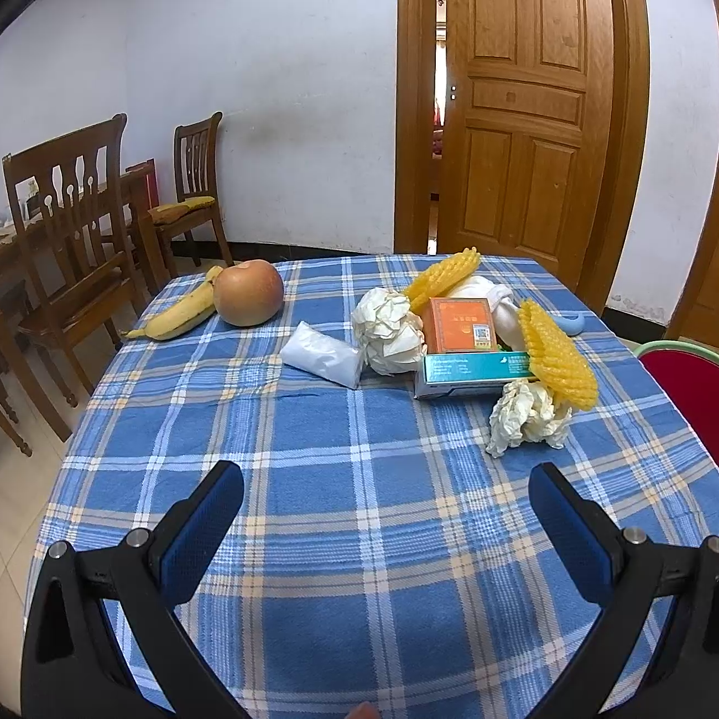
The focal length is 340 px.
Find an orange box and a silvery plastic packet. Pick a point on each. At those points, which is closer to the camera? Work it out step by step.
Orange box: pixel (455, 326), depth ≈ 22.7 cm
Silvery plastic packet: pixel (308, 350), depth ≈ 26.2 cm
Comparison: 22.7 < 26.2
Closer to the camera: orange box
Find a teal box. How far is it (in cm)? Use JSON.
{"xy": [462, 373], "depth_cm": 21.3}
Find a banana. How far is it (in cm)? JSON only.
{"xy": [194, 308], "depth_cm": 31.2}
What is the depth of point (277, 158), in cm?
136.9
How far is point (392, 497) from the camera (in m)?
0.19
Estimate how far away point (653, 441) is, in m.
0.21
